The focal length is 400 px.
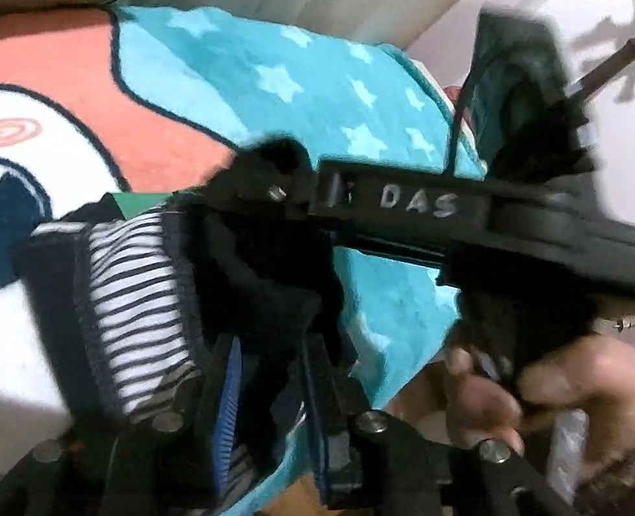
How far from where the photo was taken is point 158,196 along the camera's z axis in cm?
22.6

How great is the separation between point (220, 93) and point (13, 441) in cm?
29.7

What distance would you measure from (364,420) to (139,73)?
29.7 cm

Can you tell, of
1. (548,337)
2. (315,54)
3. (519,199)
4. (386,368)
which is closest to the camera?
(519,199)

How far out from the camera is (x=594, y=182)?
106 mm

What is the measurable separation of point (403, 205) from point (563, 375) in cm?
8.1

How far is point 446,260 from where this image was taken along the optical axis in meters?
0.116

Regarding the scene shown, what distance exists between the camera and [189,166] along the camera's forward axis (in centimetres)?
26.4

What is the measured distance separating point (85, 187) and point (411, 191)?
0.646 feet

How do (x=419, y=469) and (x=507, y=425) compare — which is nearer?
(x=419, y=469)

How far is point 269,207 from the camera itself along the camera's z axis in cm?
14.3

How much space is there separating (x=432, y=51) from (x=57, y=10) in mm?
967

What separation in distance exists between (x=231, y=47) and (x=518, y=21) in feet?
0.996

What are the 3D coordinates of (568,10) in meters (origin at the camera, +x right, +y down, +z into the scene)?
(0.717, -0.655, 0.770)

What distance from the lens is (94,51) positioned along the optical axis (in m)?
0.243

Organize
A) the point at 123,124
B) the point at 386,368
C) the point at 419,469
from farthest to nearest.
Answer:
the point at 386,368, the point at 123,124, the point at 419,469

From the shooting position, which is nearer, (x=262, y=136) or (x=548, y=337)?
(x=548, y=337)

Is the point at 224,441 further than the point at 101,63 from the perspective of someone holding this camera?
No

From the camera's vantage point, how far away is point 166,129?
264 millimetres

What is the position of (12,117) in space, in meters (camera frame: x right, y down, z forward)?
(-0.193, -0.090, 0.187)

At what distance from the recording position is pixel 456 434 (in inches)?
5.28

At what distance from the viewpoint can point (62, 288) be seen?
138mm

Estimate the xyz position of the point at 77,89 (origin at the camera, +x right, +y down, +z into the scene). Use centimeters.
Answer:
(-16.7, -11.9, 22.6)
